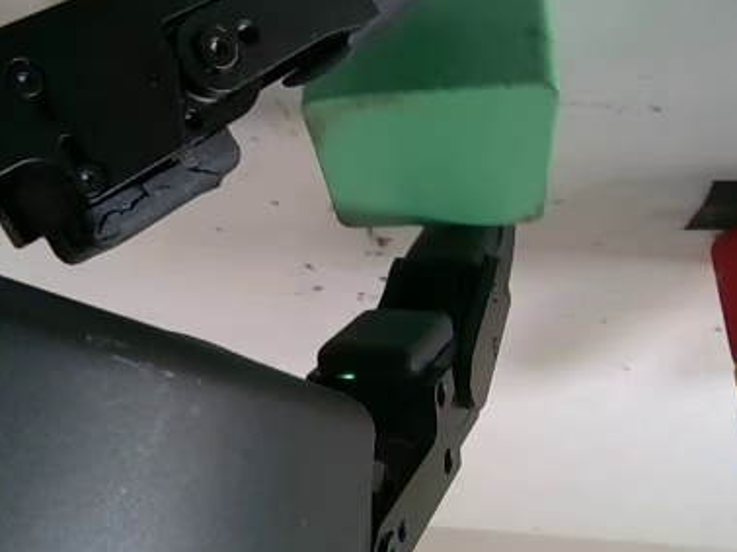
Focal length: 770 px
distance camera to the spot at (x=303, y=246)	283 mm
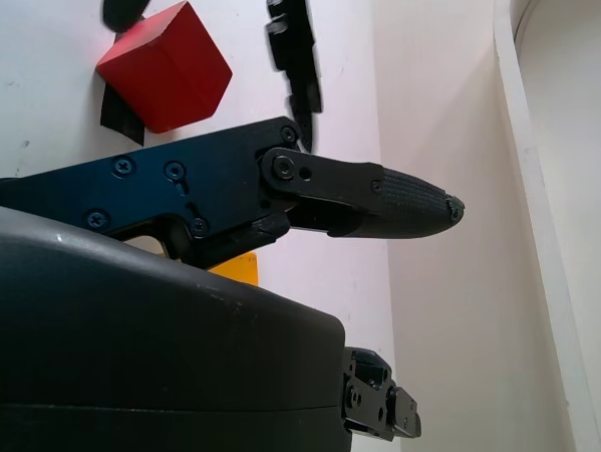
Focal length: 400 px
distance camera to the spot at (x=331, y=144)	532 mm
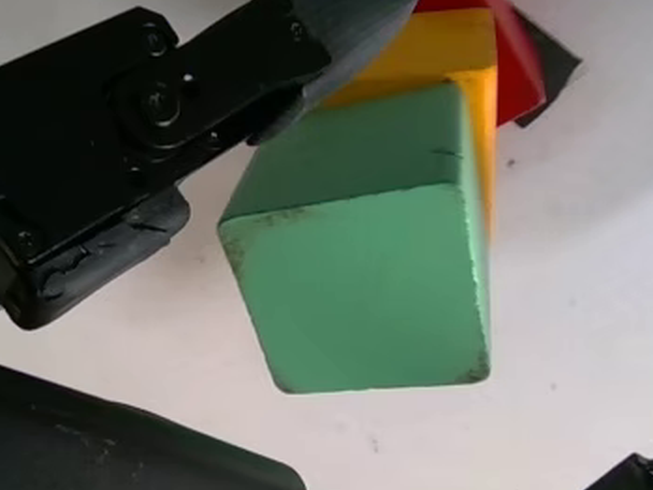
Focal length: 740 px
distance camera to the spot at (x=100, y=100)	88 mm
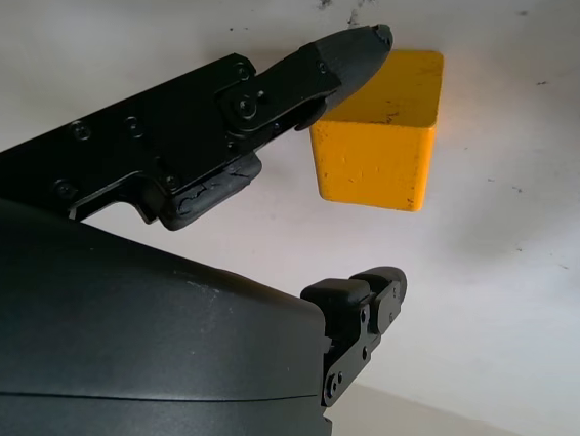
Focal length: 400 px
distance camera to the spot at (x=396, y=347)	427 mm
